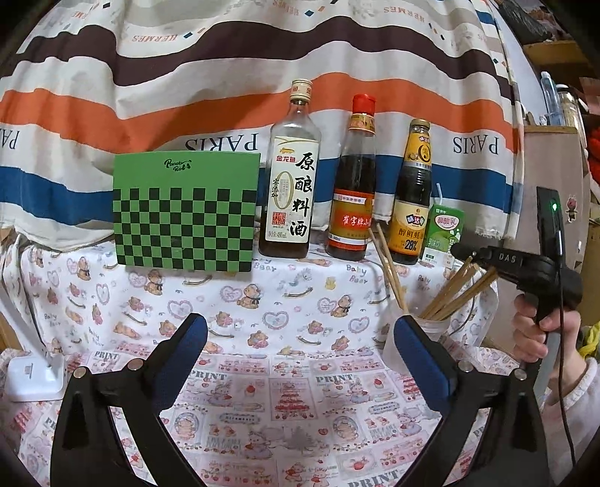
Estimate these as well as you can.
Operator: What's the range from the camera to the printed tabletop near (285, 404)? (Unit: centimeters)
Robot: Roughly 22.8 cm from the viewpoint.
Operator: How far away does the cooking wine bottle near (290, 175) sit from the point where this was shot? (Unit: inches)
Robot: Approximately 11.1 in.
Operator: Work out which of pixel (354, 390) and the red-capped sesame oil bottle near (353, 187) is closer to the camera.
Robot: The closer one is pixel (354, 390).
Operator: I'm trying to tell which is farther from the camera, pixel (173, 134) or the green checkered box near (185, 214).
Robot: The more distant is pixel (173, 134).
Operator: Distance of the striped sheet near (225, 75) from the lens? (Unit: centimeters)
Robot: I'd estimate 24.0 cm.
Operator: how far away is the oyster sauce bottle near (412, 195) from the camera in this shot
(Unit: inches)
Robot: Around 12.5 in.
